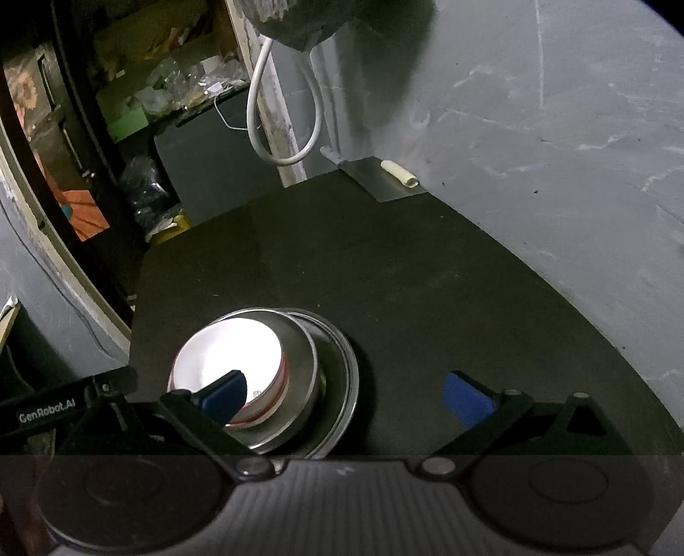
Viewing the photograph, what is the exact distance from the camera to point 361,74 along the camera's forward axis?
469 millimetres

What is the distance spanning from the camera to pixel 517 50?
0.192 m

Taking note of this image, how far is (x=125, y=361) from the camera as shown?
90.7 cm

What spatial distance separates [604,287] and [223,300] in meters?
0.426

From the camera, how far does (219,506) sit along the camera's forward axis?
4.1cm

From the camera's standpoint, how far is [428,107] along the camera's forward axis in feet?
1.195

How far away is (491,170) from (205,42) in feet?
6.323

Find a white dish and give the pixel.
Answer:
[231,364]

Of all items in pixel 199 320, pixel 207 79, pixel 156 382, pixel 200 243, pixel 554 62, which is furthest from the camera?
pixel 207 79

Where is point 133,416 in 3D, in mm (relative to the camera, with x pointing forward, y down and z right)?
(65, 32, -56)

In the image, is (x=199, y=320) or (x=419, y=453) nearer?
(x=419, y=453)

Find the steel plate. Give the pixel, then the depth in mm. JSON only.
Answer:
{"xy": [346, 385], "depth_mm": 236}

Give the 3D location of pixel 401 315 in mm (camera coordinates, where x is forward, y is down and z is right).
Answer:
(310, 19, 54)

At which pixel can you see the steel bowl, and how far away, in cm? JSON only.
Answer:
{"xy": [299, 377], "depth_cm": 21.8}

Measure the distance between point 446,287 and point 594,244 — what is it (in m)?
0.163

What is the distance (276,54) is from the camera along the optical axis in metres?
0.577

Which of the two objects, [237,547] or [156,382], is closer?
[237,547]

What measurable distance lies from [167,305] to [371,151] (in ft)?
1.550

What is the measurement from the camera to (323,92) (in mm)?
660

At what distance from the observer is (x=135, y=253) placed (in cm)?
142.8
